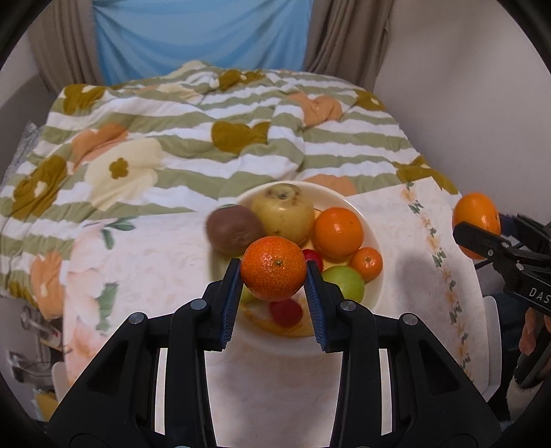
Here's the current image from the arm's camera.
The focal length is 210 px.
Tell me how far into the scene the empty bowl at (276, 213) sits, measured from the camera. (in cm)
I'd need a view that shows the empty bowl, and this one doesn't.
Give the depth of the surface at (241, 267) relative to the camera. (in cm)
The surface at (241, 267) sits about 10.9 cm away.
What distance is the pebbly mandarin at (273, 268) from the camera at (cm)?
Maybe 10.1 cm.
